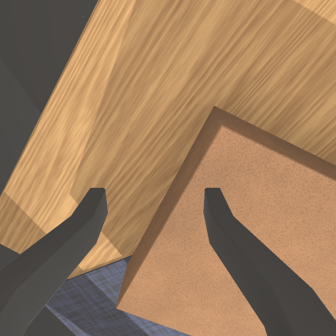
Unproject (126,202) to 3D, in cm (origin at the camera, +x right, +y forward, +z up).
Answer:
(-4.1, 26.4, -3.4)

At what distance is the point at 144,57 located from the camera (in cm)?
20.4

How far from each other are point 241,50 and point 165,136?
90 mm

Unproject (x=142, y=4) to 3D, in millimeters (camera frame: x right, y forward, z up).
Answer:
(-19, 189, 116)

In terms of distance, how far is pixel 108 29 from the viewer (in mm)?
198

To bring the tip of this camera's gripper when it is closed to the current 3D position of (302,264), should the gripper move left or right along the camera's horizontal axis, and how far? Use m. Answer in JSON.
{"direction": "right", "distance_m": 0.114}

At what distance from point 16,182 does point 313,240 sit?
10.57 inches

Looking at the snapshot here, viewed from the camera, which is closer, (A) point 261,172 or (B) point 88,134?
(A) point 261,172

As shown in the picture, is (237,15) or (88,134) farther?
(88,134)

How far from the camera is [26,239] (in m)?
0.295

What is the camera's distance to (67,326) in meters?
0.355

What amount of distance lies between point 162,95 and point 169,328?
0.295 m

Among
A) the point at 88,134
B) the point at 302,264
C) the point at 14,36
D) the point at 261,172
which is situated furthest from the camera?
the point at 14,36

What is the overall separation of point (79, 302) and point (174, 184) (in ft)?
0.708

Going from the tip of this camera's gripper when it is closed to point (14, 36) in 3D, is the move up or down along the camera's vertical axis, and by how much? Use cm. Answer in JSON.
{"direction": "up", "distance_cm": 41.1}

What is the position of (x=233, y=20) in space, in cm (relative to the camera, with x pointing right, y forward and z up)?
(4.6, 19.0, 10.6)

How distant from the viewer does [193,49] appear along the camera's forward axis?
200 mm

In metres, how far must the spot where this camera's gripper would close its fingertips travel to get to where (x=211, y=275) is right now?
0.098

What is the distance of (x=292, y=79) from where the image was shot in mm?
204

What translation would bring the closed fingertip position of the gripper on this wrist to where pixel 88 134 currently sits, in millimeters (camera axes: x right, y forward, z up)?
(-63, 67, 51)

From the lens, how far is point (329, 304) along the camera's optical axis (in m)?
0.227

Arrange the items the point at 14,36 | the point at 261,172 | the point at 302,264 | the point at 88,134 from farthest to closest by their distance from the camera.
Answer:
the point at 14,36 → the point at 88,134 → the point at 302,264 → the point at 261,172

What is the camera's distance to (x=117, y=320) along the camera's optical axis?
0.343 m

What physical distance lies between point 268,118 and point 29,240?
277 millimetres

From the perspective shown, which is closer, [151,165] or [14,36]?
[151,165]

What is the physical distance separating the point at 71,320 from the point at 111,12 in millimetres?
359

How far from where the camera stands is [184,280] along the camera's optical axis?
22.6cm
